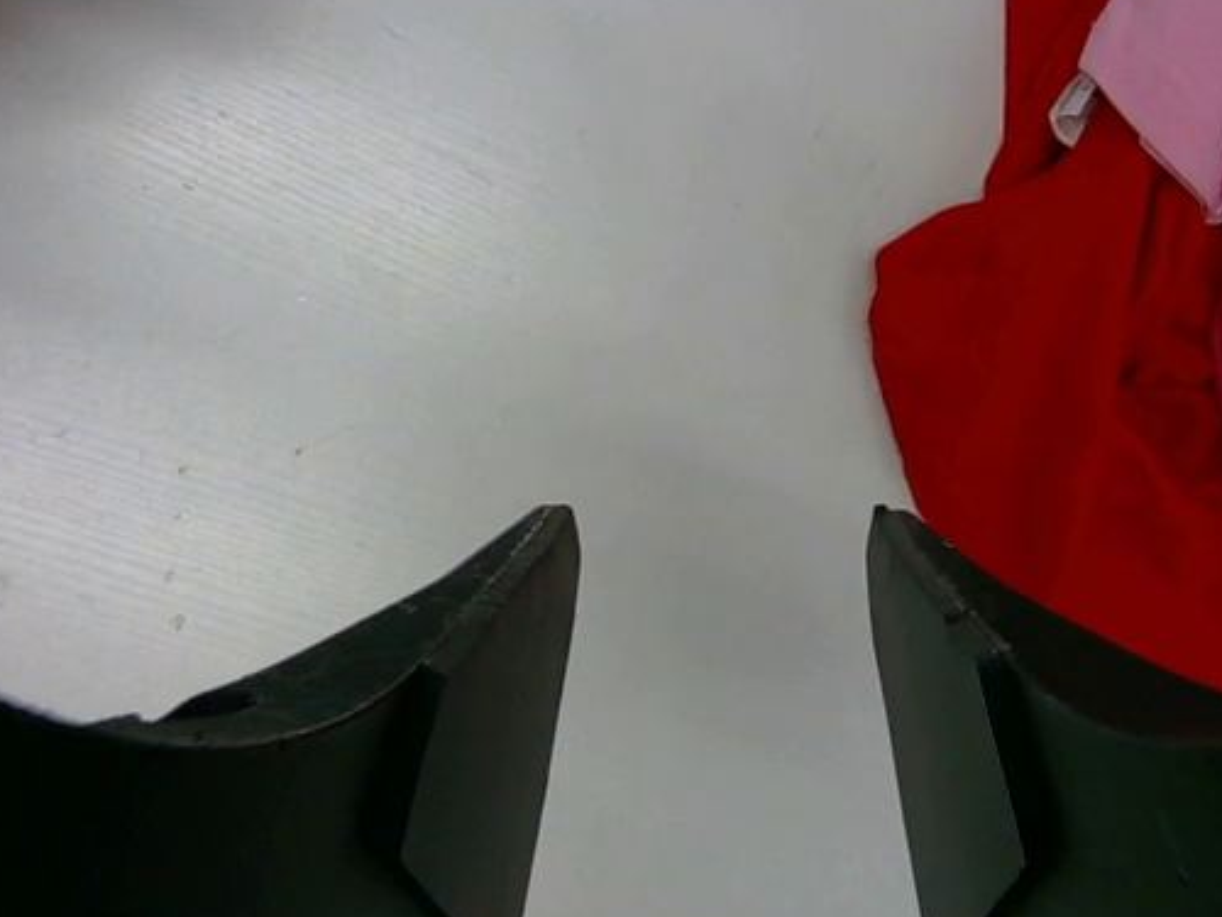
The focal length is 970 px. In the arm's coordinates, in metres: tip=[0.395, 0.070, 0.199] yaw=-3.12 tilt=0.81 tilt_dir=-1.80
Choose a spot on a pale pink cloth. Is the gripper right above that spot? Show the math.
Pale pink cloth: at (1206, 42)
Spot straight below the gripper: (582, 414)
Gap right in the image: about 0.187 m
Gap up in the image: about 0.118 m
Image right, in the arm's axes = (cos(yaw), sin(yaw)) = (cos(-3.12), sin(-3.12)) = (-1.000, -0.022)
Image up, in the arm's axes = (-sin(yaw), cos(yaw)) = (0.022, -1.000)
Move = gap right * image right + gap up * image up = 0.187 * (-1.000, -0.022) + 0.118 * (0.022, -1.000) = (-0.184, -0.122) m
Goal = tip + move = (0.395, 0.070) + (-0.184, -0.122) = (0.211, -0.052) m
Length of the move = sqrt((-0.184)^2 + (-0.122)^2) = 0.221 m
Lined up (within 0.02 m)? 0.221 >= 0.02, so no
